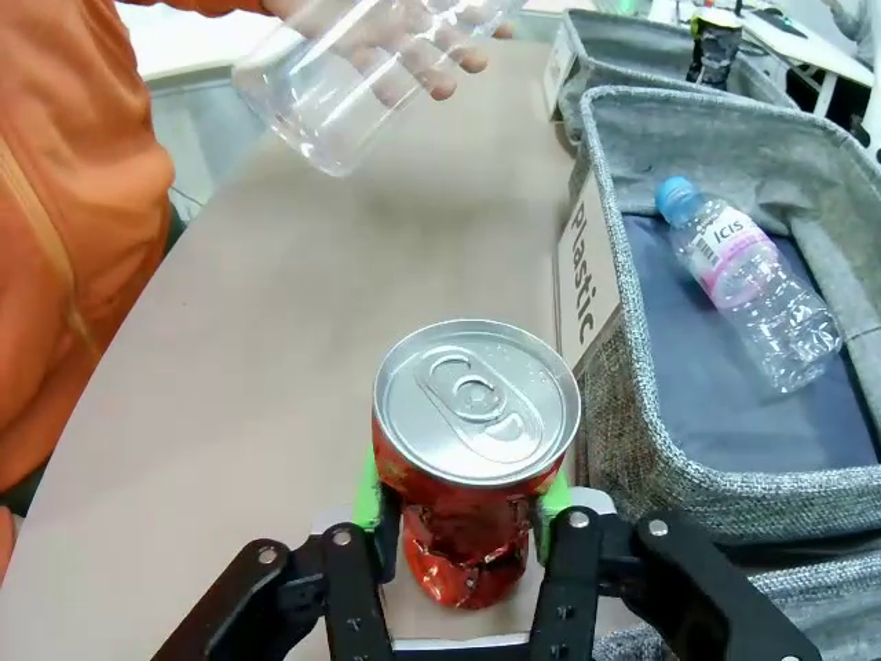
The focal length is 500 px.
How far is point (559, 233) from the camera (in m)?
0.351
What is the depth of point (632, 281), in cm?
18.7
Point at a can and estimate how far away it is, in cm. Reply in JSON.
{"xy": [475, 400], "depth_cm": 11.8}
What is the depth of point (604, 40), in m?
0.545
